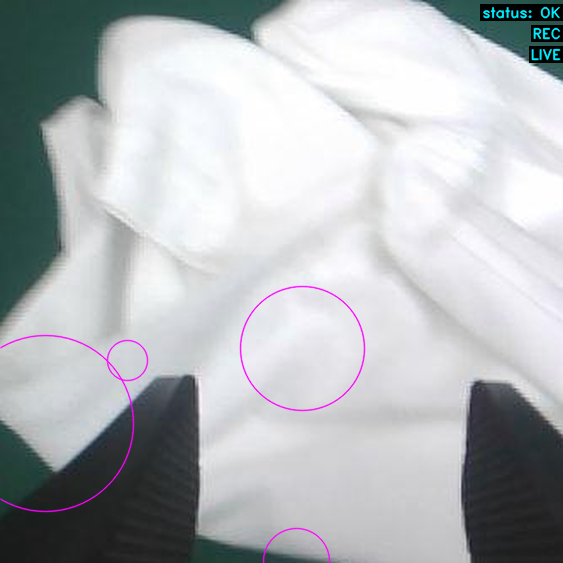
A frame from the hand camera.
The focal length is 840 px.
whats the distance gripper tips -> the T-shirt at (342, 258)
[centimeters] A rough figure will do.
Around 16 cm
